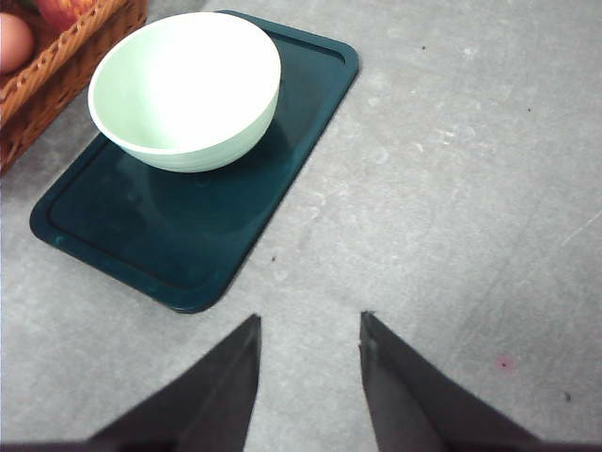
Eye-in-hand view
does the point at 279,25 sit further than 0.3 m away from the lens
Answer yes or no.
Yes.
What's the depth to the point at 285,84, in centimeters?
36.8 cm.
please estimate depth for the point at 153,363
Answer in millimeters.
266 mm.
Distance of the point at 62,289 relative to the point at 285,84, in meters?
0.235 m.
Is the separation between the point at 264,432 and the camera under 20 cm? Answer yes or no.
No.
